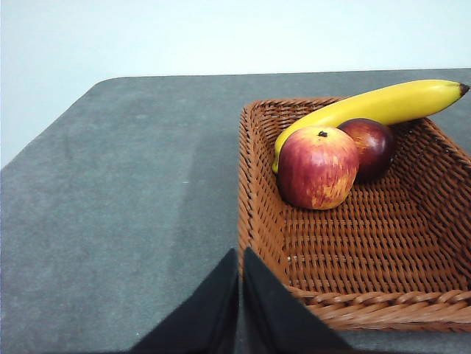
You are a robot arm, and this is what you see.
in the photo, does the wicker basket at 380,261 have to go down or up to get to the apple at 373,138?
up
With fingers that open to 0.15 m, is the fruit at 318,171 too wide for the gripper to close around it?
no
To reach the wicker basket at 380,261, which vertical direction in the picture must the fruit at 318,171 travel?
down
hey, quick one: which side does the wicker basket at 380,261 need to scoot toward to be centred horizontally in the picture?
left
